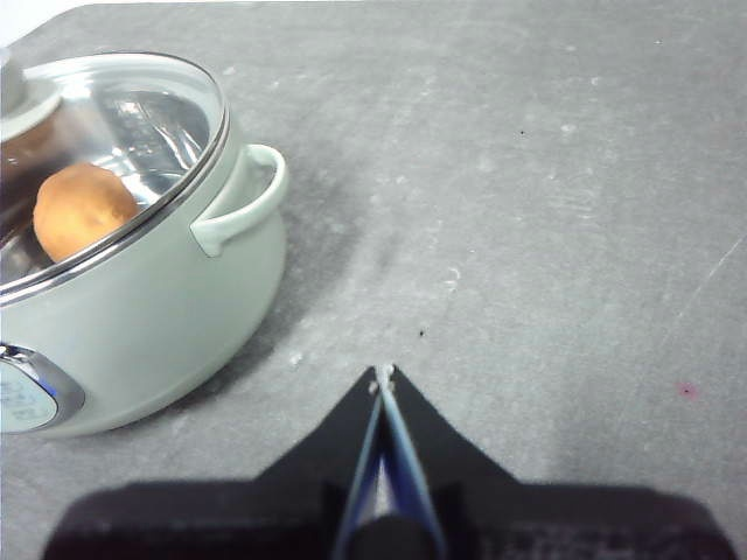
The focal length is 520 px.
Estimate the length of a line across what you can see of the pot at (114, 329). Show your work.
Physical size ~ 24.3 cm
Edge pixels: (144, 54), (144, 415)
Apparent size = 415 - 54 = 361 px
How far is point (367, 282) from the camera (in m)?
0.391
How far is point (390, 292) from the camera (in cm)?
38.2
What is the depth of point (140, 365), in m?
0.288
